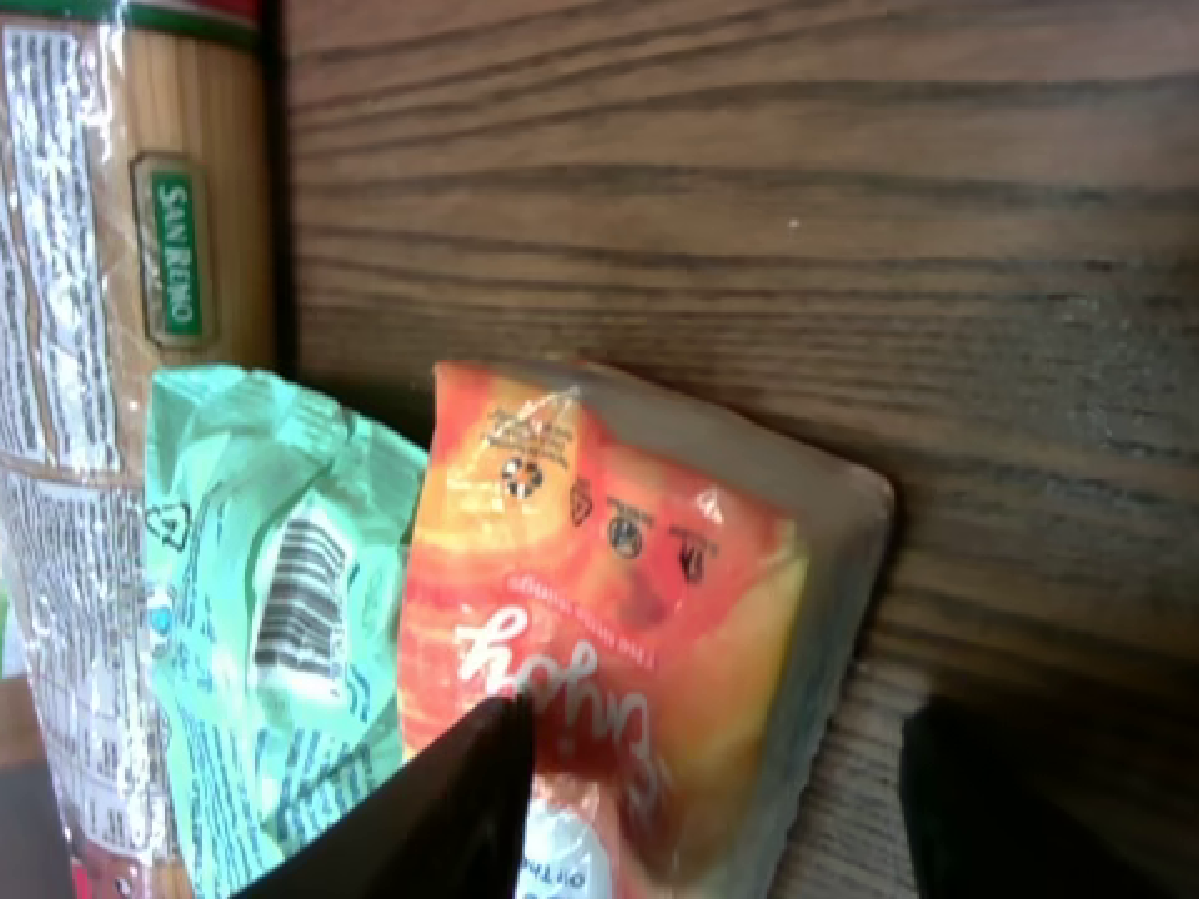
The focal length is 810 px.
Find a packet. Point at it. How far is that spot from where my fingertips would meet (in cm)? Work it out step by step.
Where the fingertips would meet: at (717, 743), depth ≈ 9.5 cm
Packet: at (645, 550), depth ≈ 8.3 cm
Ahead = object depth − fingertip depth = 8.3 − 9.5 = -1.2 cm
Right of the fingertips ≈ -0.7 cm
Down from the fingertips ≈ -2.4 cm
Straight-line distance = √(ahead² + right² + down²) = √((-1.2)² + (-0.7)² + (-2.4)²) = 2.8 cm
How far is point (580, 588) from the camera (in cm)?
8.8
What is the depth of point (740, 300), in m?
0.103
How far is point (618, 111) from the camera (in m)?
0.108
